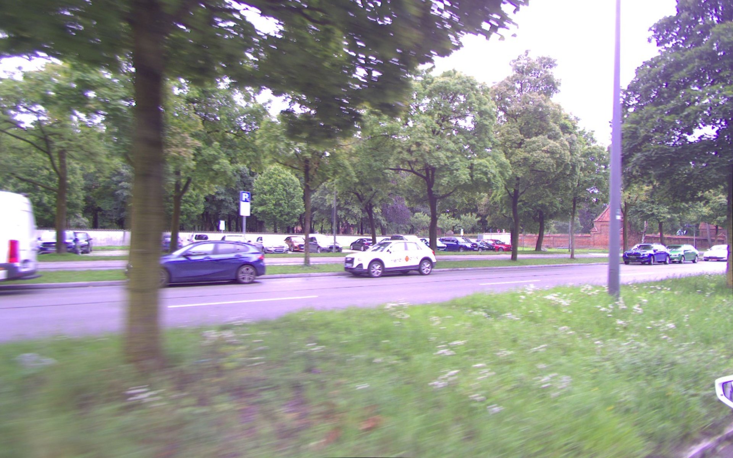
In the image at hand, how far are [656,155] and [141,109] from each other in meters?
11.1

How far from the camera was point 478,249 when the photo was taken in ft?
107

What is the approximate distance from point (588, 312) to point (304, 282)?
9222 millimetres

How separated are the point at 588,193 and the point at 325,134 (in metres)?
26.8

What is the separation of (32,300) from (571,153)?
25873 mm

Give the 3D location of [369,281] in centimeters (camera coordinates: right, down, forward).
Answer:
(1, 168, 1327)

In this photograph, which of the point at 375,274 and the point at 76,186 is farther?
the point at 76,186

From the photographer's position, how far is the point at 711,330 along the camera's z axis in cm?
489

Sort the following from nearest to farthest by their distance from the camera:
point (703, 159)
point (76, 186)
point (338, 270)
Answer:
1. point (703, 159)
2. point (338, 270)
3. point (76, 186)

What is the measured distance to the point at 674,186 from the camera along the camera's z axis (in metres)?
11.9

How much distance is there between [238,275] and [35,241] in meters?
5.91

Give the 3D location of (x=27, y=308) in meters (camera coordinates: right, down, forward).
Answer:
(-7.18, 1.55, 7.89)

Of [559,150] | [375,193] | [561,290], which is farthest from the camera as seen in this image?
[375,193]

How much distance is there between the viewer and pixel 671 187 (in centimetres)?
1152

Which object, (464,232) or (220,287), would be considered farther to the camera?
(464,232)

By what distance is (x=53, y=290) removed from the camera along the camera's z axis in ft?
36.3

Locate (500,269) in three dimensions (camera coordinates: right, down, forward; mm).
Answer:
(6533, 1816, 18738)

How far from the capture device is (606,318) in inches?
227

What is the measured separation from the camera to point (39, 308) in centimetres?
778

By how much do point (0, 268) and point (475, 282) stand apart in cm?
1322

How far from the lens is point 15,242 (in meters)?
9.81

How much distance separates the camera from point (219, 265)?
12366 mm

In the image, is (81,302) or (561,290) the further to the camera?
(81,302)
